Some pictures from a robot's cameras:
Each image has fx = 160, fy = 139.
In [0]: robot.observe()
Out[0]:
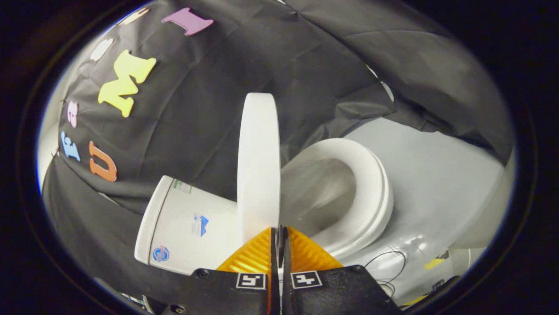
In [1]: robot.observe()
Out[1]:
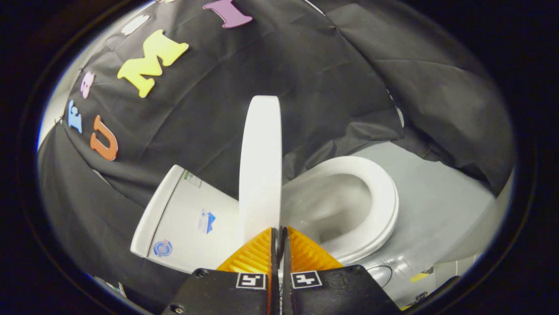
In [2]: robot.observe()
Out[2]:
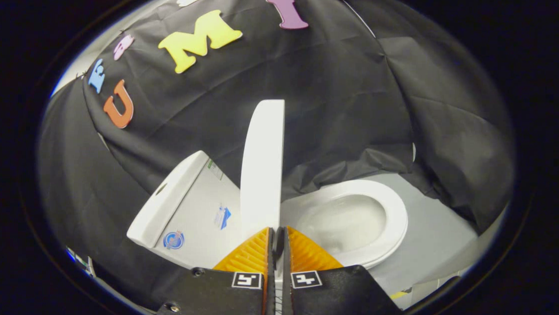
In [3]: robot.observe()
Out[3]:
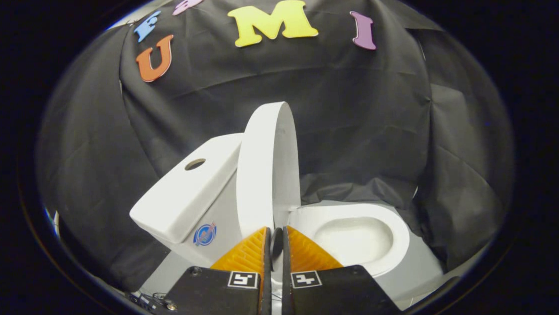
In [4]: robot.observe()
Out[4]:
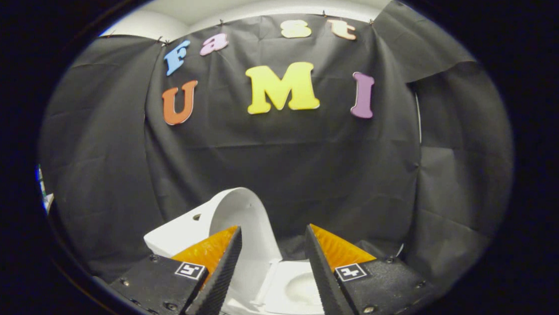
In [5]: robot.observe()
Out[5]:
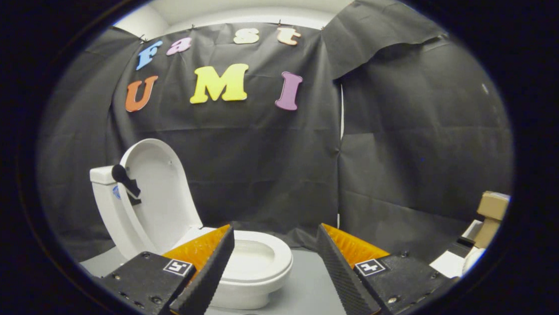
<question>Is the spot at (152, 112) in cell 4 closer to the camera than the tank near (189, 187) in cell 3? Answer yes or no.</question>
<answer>no</answer>
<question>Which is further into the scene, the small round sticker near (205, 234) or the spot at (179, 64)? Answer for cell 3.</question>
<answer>the spot at (179, 64)</answer>
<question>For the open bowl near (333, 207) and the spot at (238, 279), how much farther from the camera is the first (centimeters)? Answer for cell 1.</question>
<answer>~48cm</answer>
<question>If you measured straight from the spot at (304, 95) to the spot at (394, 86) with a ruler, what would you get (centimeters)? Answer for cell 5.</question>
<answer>~63cm</answer>
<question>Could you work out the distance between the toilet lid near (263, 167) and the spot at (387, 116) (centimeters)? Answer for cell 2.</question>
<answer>~101cm</answer>
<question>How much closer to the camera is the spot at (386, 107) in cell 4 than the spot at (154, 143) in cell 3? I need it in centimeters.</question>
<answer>17cm</answer>
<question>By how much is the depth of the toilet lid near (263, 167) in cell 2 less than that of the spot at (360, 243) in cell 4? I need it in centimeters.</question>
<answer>84cm</answer>
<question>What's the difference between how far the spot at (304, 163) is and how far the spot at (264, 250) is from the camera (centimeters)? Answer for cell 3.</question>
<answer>~97cm</answer>
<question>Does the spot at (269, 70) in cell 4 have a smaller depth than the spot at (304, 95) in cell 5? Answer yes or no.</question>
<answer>yes</answer>
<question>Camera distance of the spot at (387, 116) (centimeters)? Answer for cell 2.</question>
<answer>~81cm</answer>
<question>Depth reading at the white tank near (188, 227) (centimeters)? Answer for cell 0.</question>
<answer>~37cm</answer>
